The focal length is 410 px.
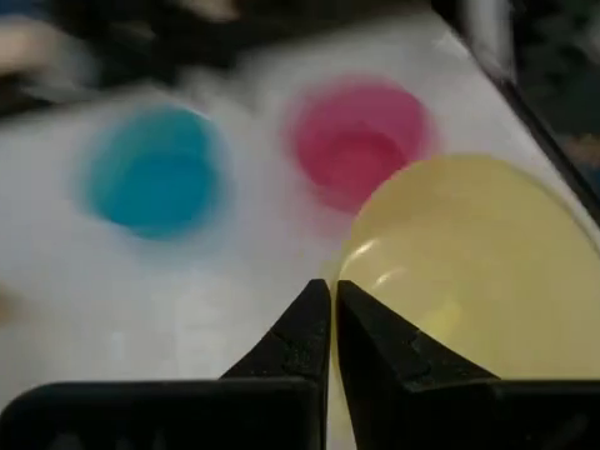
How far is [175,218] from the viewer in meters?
0.36

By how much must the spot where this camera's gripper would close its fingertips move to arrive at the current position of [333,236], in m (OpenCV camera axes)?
(0.021, -0.009, 0.250)

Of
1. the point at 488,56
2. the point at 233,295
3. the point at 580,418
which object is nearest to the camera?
the point at 580,418

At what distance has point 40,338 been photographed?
1.102 ft

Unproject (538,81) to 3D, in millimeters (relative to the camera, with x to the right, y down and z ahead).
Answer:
(255, -154, 435)

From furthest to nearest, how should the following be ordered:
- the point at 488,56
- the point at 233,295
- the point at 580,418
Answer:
1. the point at 488,56
2. the point at 233,295
3. the point at 580,418

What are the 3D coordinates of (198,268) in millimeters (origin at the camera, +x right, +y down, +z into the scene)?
(-91, 38, 359)

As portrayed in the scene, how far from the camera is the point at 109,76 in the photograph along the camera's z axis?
458 millimetres

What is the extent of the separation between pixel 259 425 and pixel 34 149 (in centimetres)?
51.8

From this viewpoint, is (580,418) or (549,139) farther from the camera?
(549,139)

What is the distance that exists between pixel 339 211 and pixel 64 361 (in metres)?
0.26

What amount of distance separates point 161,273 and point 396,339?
321 mm

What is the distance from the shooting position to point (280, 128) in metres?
0.43

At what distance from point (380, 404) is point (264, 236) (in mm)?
305

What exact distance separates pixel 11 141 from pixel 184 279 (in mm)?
288

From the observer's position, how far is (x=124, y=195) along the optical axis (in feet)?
1.22

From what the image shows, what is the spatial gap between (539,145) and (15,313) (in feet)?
1.66

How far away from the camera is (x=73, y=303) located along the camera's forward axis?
352 millimetres

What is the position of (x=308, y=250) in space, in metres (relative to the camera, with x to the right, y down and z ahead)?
(0.007, 0.023, 0.357)

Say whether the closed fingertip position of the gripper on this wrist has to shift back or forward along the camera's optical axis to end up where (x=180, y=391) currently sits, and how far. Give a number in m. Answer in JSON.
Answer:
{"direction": "back", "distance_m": 0.075}

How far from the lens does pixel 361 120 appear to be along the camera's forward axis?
1.297 feet

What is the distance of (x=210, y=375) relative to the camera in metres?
0.31

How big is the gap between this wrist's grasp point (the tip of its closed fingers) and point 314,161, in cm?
28.6

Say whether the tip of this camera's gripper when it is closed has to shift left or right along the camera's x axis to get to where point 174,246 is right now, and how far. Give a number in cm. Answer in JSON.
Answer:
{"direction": "left", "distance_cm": 12.5}

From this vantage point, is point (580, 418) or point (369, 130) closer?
point (580, 418)

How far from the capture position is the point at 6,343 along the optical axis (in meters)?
0.34
